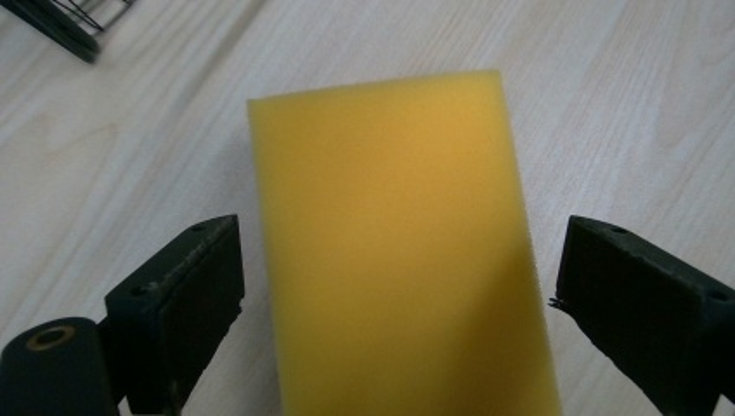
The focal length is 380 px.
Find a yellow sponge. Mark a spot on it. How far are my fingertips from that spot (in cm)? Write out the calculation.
Where the fingertips would meet: at (399, 233), depth ≈ 11.4 cm
Yellow sponge: at (409, 316), depth ≈ 9.5 cm
Ahead = object depth − fingertip depth = 9.5 − 11.4 = -1.9 cm
Right of the fingertips ≈ 0.1 cm
Down from the fingertips ≈ 2.0 cm
Straight-line distance = √(ahead² + right² + down²) = √((-1.9)² + 0.1² + 2.0²) = 2.8 cm
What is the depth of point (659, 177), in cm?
13.6
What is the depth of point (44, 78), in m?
0.129
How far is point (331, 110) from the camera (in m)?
0.100
